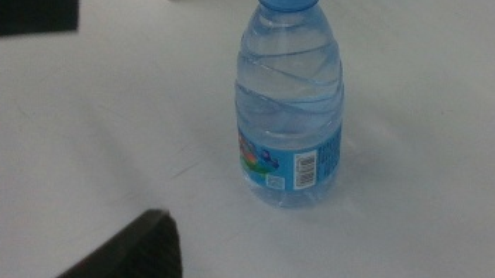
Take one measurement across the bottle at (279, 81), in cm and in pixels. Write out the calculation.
Real size ≈ 5.8 cm
Edge pixels: (236, 81), (341, 81)
Size in the image = 341 - 236 = 105 px
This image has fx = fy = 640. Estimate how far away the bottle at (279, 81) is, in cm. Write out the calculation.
Distance from the camera = focal length · real size / size in the image = 640 · 5.8 / 105 = 35.4 cm
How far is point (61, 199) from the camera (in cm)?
41.6
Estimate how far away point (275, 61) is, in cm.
32.6
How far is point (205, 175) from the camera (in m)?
0.437
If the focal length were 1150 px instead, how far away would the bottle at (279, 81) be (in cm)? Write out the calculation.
Distance from the camera = focal length · real size / size in the image = 1150 · 5.8 / 105 = 63.5 cm
